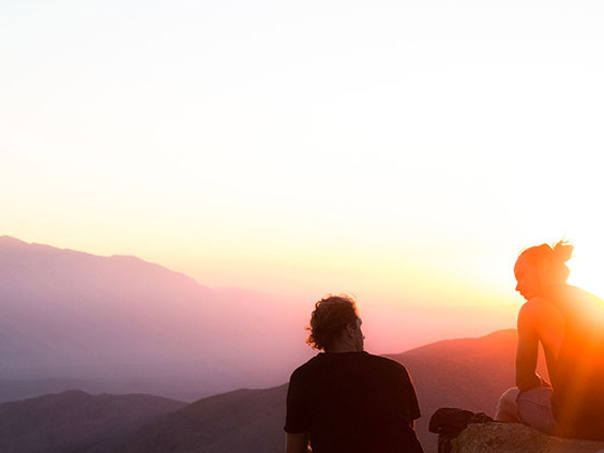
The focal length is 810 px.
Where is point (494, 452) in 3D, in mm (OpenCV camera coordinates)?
(1370, 1609, 5759)

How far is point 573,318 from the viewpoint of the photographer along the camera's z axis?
16.9 feet

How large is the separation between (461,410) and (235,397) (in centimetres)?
3444

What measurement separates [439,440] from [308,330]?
2.15 m

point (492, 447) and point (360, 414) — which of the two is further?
point (492, 447)

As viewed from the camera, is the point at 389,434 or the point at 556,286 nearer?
the point at 389,434

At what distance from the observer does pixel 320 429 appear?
14.4 feet

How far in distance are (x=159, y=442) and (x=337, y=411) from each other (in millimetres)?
36981

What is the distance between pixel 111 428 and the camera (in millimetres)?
58487

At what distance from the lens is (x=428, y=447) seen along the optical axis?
26.9 m

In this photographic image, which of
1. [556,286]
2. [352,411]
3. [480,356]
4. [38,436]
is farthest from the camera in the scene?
[38,436]

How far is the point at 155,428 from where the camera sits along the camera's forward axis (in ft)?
136

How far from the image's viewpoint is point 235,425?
35.5 m

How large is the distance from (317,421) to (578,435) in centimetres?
209

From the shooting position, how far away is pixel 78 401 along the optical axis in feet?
212

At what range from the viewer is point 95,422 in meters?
61.3

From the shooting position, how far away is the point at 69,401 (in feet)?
213

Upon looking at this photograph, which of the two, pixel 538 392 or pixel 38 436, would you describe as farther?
pixel 38 436

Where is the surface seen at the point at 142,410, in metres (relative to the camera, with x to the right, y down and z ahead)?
(-12.17, 14.11, 62.54)

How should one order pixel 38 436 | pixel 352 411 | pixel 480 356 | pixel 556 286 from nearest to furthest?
pixel 352 411 → pixel 556 286 → pixel 480 356 → pixel 38 436

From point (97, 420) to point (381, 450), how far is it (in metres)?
60.7

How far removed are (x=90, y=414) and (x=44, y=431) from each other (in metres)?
3.46

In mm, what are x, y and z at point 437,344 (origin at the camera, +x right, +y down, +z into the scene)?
(5837, 5071, 34771)
